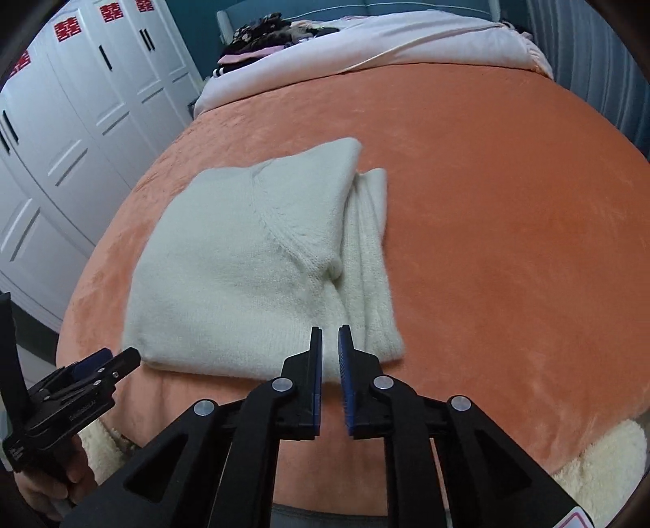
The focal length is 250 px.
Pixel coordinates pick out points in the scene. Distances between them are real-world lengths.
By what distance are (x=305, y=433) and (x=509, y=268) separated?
0.721ft

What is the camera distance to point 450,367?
0.530ft

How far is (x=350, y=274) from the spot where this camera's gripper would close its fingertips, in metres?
0.058

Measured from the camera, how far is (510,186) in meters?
0.242

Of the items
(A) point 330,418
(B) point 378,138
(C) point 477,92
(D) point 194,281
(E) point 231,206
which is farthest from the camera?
(C) point 477,92

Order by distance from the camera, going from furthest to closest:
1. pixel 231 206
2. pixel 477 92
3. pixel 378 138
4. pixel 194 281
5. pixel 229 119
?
1. pixel 229 119
2. pixel 477 92
3. pixel 378 138
4. pixel 231 206
5. pixel 194 281

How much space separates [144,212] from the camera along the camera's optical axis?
1.386 feet

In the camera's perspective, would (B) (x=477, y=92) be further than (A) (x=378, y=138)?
Yes

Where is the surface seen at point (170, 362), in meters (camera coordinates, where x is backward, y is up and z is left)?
(-0.176, -0.075, 0.135)

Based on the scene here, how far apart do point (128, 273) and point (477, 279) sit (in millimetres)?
472

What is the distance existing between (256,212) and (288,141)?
0.280m

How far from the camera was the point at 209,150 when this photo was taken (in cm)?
50.8

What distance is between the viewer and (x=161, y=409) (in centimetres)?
18.7

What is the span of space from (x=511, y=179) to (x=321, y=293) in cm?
29.1

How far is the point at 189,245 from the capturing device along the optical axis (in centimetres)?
20.3

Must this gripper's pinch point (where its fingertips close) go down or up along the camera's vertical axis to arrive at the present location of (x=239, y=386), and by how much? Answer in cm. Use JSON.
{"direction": "down", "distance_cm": 5.7}

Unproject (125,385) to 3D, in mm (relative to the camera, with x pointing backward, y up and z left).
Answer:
(-209, -132, 243)

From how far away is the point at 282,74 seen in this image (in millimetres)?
692

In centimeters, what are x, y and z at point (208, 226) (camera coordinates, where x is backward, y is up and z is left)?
(-21.1, 4.5, 11.0)

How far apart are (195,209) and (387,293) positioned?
0.204 meters

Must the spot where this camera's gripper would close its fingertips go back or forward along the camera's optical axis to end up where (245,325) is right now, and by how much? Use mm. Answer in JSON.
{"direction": "forward", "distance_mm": 34}

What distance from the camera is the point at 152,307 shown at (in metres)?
0.184

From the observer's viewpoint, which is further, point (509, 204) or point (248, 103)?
point (248, 103)

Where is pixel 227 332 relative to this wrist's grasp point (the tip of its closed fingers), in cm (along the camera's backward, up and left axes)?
(-3.2, -0.3, 7.0)

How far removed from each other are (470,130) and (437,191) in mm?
202

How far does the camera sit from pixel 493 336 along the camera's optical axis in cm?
16.3

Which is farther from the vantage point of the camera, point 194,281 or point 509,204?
point 509,204
